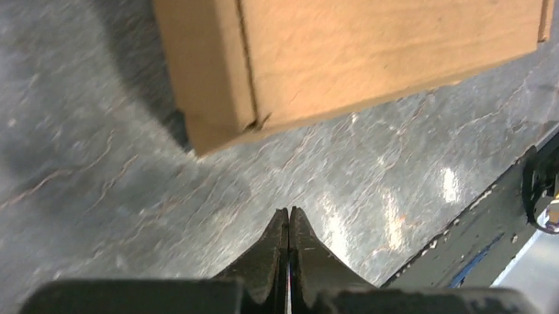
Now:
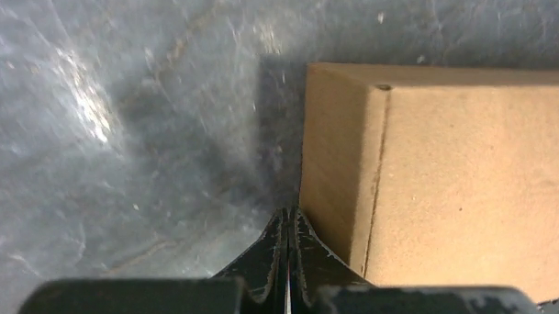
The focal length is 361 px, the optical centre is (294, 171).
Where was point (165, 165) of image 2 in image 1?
[48, 67]
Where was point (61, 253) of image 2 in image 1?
out of view
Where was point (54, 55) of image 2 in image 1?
out of view
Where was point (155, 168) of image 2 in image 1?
[34, 70]
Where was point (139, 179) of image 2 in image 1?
[13, 84]
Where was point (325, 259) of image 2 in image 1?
on the gripper
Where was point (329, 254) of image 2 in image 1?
on the gripper
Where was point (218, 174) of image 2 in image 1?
[118, 83]
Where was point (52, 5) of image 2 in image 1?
out of view
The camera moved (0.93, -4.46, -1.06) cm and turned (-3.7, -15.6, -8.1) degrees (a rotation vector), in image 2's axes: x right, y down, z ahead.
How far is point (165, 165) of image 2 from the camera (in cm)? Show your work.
Same point in image 1: (48, 67)
Lens distortion: small
With the camera's turn undone = (48, 67) rotated by (3.7, 15.6, 8.1) degrees = (184, 32)
Shift in y = 32 - 165 = -133 px
Pixels from centre = 32 - 171 = -139 px
Depth = (focal length × move down - pixels from centre × move ahead) / shift = (361 × (-4.46) - (-139) × (-1.06)) / (-133) = (-1610.06 - 147.34) / (-133) = -1757.4 / (-133) = 13.2 cm
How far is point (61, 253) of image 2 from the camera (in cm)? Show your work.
Same point in image 1: out of view, so can't triangulate
Depth ≈ 13.0 cm
